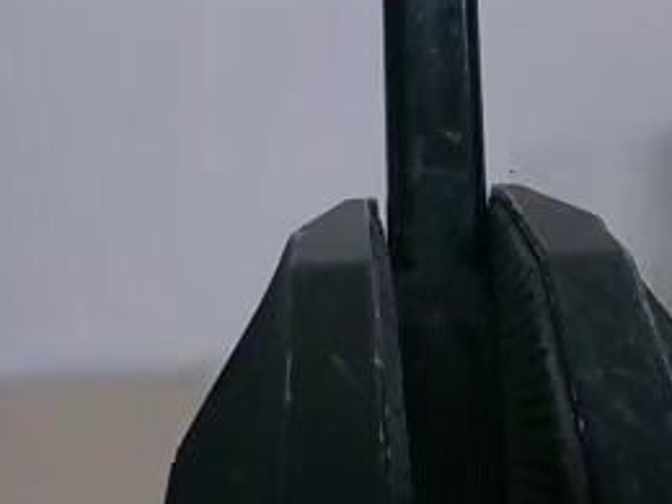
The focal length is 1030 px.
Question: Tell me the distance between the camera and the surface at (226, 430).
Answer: 6.9cm.

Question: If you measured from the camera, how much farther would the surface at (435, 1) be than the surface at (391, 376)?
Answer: 3.2cm.

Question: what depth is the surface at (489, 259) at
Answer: 9.5cm.

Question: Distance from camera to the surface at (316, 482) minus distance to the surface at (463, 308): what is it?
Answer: -3.0cm.

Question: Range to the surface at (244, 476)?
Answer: 6.6cm.

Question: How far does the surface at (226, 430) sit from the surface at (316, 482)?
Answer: 0.8cm.

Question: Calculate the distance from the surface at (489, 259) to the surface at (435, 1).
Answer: 2.7cm.

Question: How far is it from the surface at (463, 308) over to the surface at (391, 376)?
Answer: 2.5cm.

